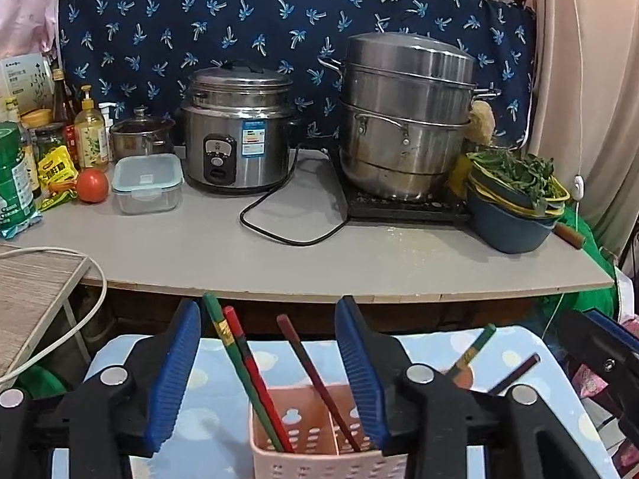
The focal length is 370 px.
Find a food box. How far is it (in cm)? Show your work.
Pixel: (147, 184)
Edges: (111, 187), (183, 180)
Apparent size = √((183 - 111)² + (187 - 180)²) = 72 px
Real size ≈ 14.6 cm
Distance = focal length · real size / apparent size = 370 · 14.6 / 72 = 75.0 cm
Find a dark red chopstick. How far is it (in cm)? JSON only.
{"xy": [319, 386], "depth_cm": 25.2}
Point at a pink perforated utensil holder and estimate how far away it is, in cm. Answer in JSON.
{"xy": [328, 469], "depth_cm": 21.4}
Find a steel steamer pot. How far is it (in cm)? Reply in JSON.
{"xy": [408, 116], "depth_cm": 61.9}
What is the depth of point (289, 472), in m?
0.217
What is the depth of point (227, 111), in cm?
71.6
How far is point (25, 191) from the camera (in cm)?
61.5
